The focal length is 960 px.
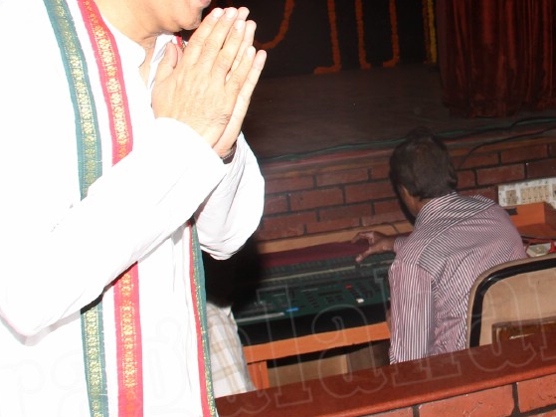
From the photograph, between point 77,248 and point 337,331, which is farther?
point 337,331

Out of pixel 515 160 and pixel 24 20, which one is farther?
pixel 515 160

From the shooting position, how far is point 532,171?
4.26 meters

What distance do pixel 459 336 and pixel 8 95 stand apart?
5.68 feet

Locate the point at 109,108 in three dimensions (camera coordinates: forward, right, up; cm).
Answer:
(128, -21, 13)

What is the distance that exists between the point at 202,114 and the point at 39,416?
0.43 metres

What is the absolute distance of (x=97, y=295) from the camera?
48.2 inches

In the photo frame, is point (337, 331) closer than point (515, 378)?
No

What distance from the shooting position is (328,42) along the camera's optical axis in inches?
271

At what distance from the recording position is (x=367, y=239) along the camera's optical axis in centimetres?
390

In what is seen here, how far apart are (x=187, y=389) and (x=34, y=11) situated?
1.78ft

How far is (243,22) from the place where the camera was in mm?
1290

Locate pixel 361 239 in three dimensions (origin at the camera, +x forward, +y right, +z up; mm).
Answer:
(3936, 343, -126)

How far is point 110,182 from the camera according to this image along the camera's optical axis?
1.18 meters

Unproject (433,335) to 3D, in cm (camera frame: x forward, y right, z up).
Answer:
(277, 45, -37)

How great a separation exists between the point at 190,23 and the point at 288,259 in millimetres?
2463

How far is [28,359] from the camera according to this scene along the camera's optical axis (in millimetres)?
1285

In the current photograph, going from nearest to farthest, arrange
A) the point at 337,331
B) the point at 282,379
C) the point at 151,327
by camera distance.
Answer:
the point at 151,327 → the point at 337,331 → the point at 282,379

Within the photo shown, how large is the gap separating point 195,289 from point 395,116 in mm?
3663

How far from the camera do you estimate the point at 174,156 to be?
3.87 ft

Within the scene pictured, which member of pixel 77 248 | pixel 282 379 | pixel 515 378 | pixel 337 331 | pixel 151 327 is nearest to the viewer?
pixel 77 248

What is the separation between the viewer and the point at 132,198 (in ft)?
3.81

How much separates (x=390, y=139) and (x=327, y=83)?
7.01ft
